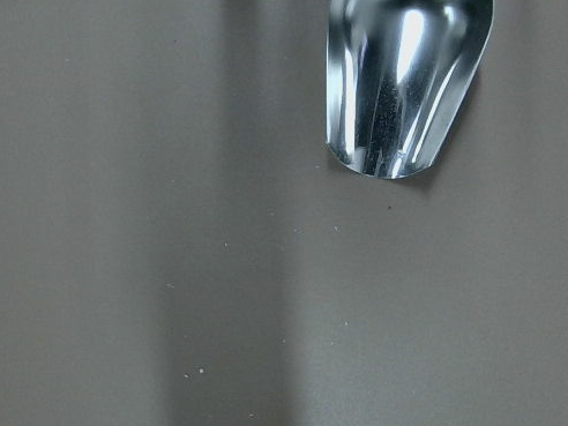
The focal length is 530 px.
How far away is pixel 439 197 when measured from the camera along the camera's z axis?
1.150 ft

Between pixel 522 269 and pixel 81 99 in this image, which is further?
pixel 81 99

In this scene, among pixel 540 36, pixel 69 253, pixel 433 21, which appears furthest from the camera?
pixel 69 253

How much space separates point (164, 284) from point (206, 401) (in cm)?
8.3

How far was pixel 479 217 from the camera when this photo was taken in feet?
1.141

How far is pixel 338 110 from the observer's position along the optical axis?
1.110ft

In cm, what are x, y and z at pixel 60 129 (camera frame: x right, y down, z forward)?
(-15.6, -5.8, 37.6)

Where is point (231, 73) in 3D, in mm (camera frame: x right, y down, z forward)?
(-36, -96, 365)

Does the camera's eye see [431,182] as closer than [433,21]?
No

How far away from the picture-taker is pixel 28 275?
1.236 feet

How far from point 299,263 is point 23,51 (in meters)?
0.246

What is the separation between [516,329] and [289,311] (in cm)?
14.8

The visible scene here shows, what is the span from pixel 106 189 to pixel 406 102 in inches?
8.29

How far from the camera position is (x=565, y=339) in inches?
13.44

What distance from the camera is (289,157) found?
1.184 ft

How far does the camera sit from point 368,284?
1.162 feet

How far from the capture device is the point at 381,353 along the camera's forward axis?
35.3 cm

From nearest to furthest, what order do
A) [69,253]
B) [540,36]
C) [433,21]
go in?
[433,21], [540,36], [69,253]

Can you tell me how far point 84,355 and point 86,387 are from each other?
0.072ft

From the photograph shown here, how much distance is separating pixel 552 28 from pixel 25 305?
1.321ft

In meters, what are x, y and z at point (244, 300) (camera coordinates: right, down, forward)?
(-0.027, 0.059, 0.362)

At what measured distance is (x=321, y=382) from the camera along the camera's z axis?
0.356m
